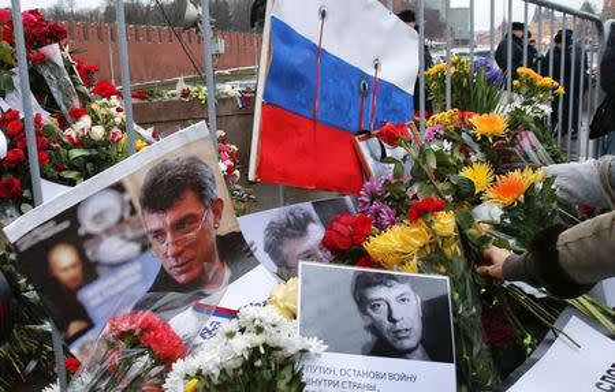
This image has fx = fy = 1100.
Operator: how far away is the portrait photograph of a man at (142,243) from the camera in this shot
a. 80 cm b. 306 cm c. 156 cm
Robot: c.
Operator: What's the depth to the black and white portrait at (377,312)?
a. 82 cm b. 22 cm c. 43 cm d. 158 cm
Robot: d.
